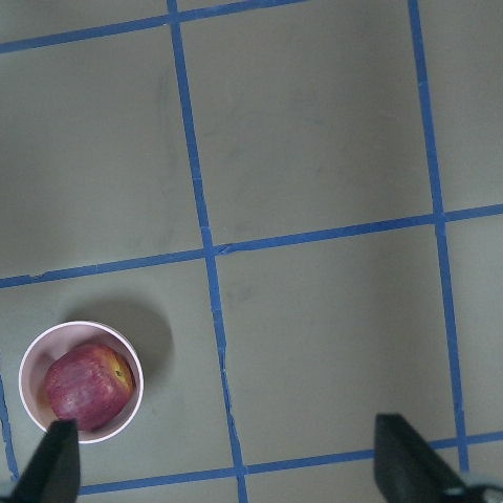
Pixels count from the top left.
(1) Would a 10 cm slot accommodate the apple at column 91, row 381 widthwise?
Solution: yes
(2) the depth at the apple at column 91, row 381? (in centimeters)
Solution: I'd say 46.6 cm.
(3) how far away is the bowl at column 63, row 337 from the camera in this shot
(in centimeters)
Solution: Roughly 50.9 cm.
